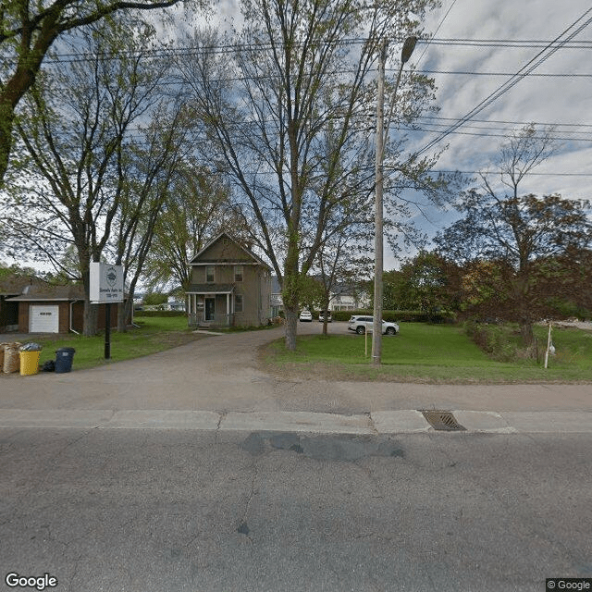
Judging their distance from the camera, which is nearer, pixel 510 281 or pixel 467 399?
pixel 467 399

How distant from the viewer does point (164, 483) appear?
11.0 feet

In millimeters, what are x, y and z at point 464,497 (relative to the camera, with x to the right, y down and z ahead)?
(1671, 1991, 3131)

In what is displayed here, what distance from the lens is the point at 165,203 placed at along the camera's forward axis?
2152cm

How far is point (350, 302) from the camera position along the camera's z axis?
67.4m

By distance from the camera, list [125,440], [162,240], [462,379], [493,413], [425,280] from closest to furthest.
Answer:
[125,440]
[493,413]
[462,379]
[162,240]
[425,280]

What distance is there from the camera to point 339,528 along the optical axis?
8.79ft

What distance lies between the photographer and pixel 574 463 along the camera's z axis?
3779 millimetres

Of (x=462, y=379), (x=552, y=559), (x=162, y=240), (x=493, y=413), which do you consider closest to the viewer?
(x=552, y=559)

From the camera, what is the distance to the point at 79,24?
9.47 meters

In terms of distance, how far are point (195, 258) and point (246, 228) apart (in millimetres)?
15285

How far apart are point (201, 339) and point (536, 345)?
52.8ft

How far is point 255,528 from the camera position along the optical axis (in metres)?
2.67

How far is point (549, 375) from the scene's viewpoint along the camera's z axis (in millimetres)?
7633

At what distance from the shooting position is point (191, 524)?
106 inches

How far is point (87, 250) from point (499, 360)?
22296 millimetres

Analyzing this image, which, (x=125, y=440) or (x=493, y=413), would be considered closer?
(x=125, y=440)

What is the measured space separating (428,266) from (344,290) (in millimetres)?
20936

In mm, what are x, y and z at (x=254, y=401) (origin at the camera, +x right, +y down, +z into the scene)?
(-785, 2021, 6035)

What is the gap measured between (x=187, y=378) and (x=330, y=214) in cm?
871

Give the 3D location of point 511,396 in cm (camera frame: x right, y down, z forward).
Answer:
(426, 198, 624)

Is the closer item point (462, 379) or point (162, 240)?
point (462, 379)

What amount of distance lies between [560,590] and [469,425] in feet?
9.82
